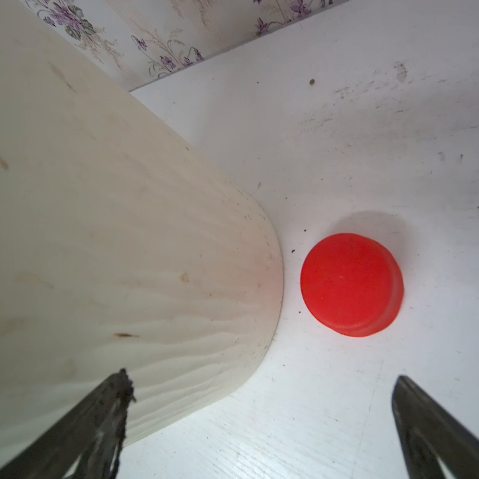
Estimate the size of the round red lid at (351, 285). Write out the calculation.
Real size ≈ 6.4 cm
Edges: (330, 328), (374, 241)
Apparent size = √((374 − 330)² + (328 − 241)²) = 97 px
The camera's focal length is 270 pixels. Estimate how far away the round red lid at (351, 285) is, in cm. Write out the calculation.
Distance = focal length × real size / apparent size = 270 × 6.4 / 97 = 17.8 cm
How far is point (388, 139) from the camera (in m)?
0.223
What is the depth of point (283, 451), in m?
0.212
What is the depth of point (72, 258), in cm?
9.0
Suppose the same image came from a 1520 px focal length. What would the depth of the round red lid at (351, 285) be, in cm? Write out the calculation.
Distance = focal length × real size / apparent size = 1520 × 6.4 / 97 = 100.3 cm
